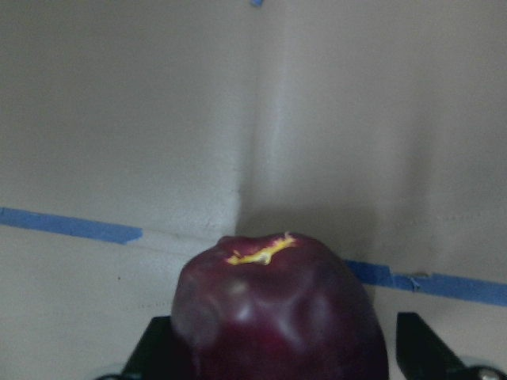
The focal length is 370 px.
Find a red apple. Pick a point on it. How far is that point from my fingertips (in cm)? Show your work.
Where the fingertips would meet: pixel (282, 323), depth ≈ 16.0 cm
Red apple: pixel (270, 308), depth ≈ 12.3 cm
Ahead = object depth - fingertip depth = 12.3 - 16.0 = -3.7 cm
Right of the fingertips ≈ -0.7 cm
Down from the fingertips ≈ -1.9 cm
Distance = sqrt(ahead^2 + right^2 + down^2) = sqrt((-3.7)^2 + (-0.7)^2 + (-1.9)^2) = 4.2 cm
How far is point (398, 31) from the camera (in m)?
0.123
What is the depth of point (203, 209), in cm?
16.1
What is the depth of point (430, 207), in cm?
13.8
